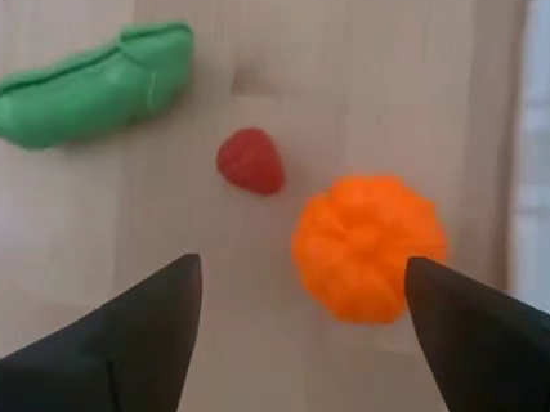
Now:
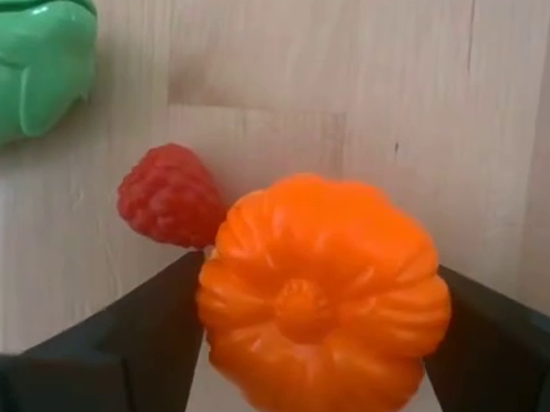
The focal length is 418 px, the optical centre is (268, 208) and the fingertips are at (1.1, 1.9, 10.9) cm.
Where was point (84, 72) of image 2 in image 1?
[185, 72]
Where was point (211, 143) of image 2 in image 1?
[263, 121]
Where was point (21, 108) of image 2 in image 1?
[149, 95]
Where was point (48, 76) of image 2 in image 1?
[166, 75]
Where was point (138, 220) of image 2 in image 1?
[229, 174]
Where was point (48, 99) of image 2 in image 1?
[164, 89]
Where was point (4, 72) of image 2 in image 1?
[143, 72]
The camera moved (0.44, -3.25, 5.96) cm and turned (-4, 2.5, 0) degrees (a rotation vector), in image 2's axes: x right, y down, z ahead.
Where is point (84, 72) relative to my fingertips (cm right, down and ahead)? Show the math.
In image 1: (185, 72)
Lens distortion: small
Corrected for the turn = (185, 72) rotated by (4, -2.5, 0) degrees = (163, 37)
Shift in x = 163 - 84 = 79 px
Pixels from centre = 163 - 268 = -105 px
Depth = (focal length * move right - pixels from centre * move ahead) / shift = (418 * 0.44 - (-105) * 5.96) / 79 = (183.92 - (-625.8)) / 79 = 809.72 / 79 = 10.2 cm
Right of the camera = (x - centre x) * depth / focal length = (84 - 268) * 10.2 / 418 = -4.5 cm
Down from the camera = (y - centre y) * depth / focal length = (72 - 208) * 10.2 / 418 = -3.3 cm
Offset = (right, down, depth) - fingertips = (-4.5, -3.3, 10.2) - (1.1, 1.9, 10.9) = (-5.6, -5.2, -0.7) cm
If I closed now, would that point be between the fingertips? no
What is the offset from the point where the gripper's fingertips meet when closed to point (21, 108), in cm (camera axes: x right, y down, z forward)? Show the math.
In image 1: (149, 95)
Lens distortion: small
Corrected for the turn = (149, 95) rotated by (4, -2.5, 0) degrees = (126, 61)
Shift in x = 126 - 21 = 105 px
Pixels from centre = 126 - 268 = -142 px
Depth = (focal length * move right - pixels from centre * move ahead) / shift = (418 * 0.44 - (-142) * 5.96) / 105 = (183.92 - (-846.32)) / 105 = 1030.24 / 105 = 9.8 cm
Right of the camera = (x - centre x) * depth / focal length = (21 - 268) * 9.8 / 418 = -5.8 cm
Down from the camera = (y - centre y) * depth / focal length = (108 - 208) * 9.8 / 418 = -2.3 cm
Offset = (right, down, depth) - fingertips = (-5.8, -2.3, 9.8) - (1.1, 1.9, 10.9) = (-6.9, -4.2, -1.1) cm
If I closed now, would that point be between the fingertips? no
